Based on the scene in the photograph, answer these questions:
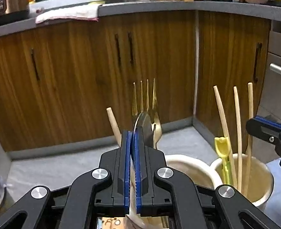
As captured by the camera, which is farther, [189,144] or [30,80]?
[189,144]

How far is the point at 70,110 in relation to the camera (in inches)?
38.57

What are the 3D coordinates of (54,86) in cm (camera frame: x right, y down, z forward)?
(-41.6, -12.7, 88.9)

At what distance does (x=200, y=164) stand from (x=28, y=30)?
34.51 inches

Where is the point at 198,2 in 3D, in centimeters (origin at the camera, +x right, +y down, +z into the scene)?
(29.1, -53.7, 81.8)

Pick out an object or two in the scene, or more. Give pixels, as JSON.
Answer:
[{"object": "silver spoon", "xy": [145, 128]}]

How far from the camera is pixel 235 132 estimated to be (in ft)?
2.81

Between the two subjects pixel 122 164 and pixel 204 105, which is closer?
pixel 122 164

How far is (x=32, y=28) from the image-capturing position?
0.70 metres

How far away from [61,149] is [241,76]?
1024mm

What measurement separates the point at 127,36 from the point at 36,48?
0.44 metres

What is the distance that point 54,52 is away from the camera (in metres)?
0.80

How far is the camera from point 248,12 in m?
0.55

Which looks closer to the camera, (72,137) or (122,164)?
(122,164)

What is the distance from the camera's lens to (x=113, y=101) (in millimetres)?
1022

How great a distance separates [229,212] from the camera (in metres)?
0.06

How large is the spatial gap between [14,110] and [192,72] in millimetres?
1001

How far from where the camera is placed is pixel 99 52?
873 millimetres
